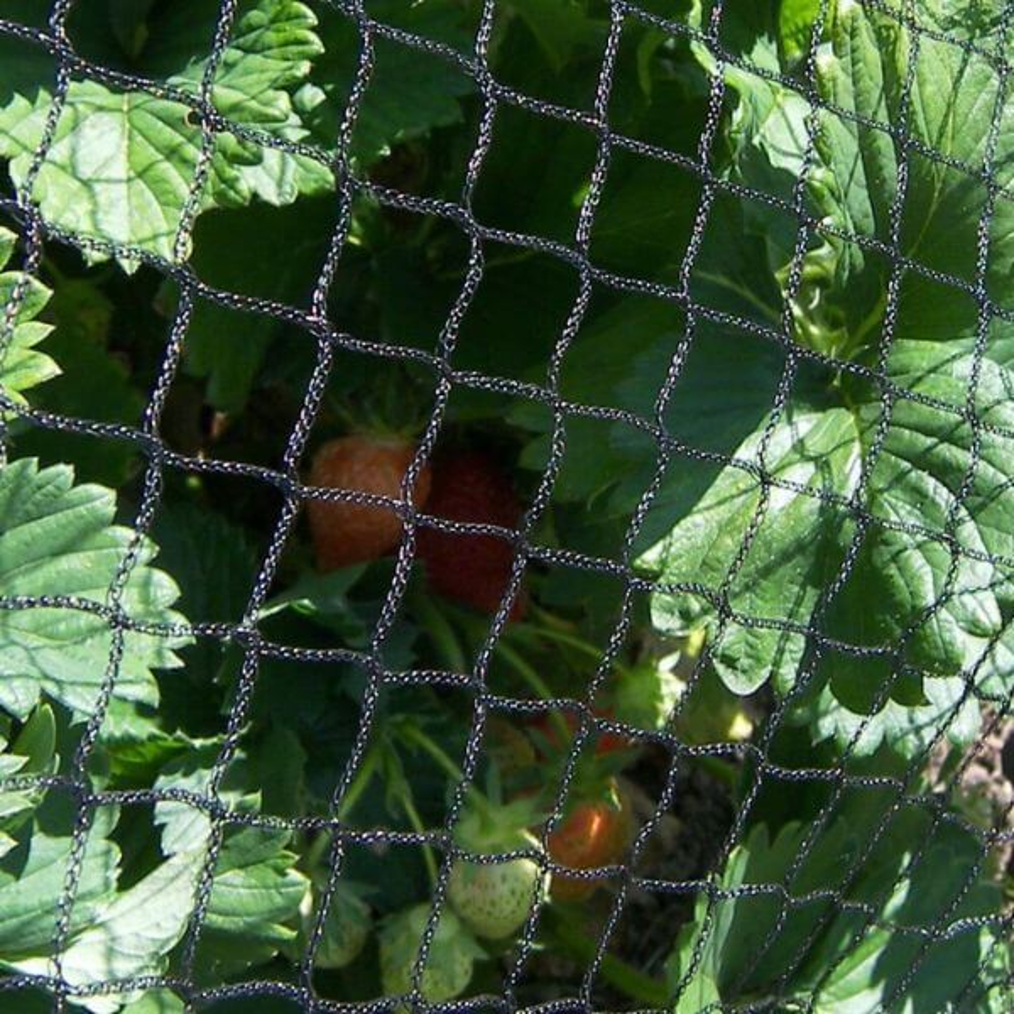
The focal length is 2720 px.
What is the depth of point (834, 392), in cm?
54.4
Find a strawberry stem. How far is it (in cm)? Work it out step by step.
Location: (445, 764)
Endpoints: (408, 725), (489, 812)
Size in the image = √((489 - 408)² + (812 - 725)²) = 119 px
True size ≈ 2.4 cm
Depth = focal length · true size / size in the image = 2720 · 2.4 / 119 = 54.9 cm
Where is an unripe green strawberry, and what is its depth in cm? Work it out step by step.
Location: (496, 881)
Endpoints: (492, 938), (501, 803)
Size in the image = √((501 - 492)² + (938 - 803)²) = 135 px
True size ≈ 2.7 cm
Depth = focal length · true size / size in the image = 2720 · 2.7 / 135 = 54.4 cm
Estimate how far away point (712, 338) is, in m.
0.536
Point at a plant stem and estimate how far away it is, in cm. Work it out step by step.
Location: (609, 964)
Endpoints: (546, 920), (666, 1006)
Size in the image = √((666 - 546)² + (1006 - 920)²) = 148 px
True size ≈ 3.3 cm
Depth = focal length · true size / size in the image = 2720 · 3.3 / 148 = 60.6 cm
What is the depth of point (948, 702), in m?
0.542
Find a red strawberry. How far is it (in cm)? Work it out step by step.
Location: (470, 553)
Endpoints: (465, 453), (480, 610)
Size in the image = √((480 - 465)² + (610 - 453)²) = 158 px
True size ≈ 3.4 cm
Depth = focal length · true size / size in the image = 2720 · 3.4 / 158 = 58.5 cm
